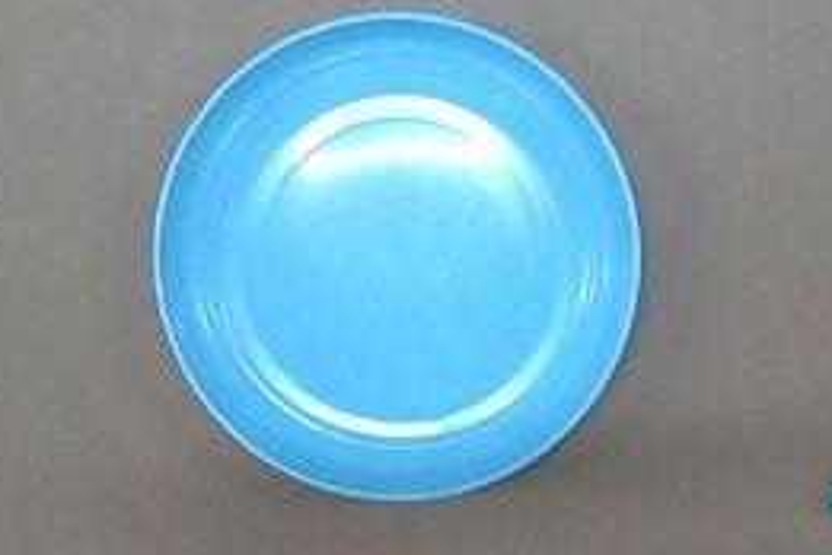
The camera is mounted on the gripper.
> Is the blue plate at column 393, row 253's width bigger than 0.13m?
yes
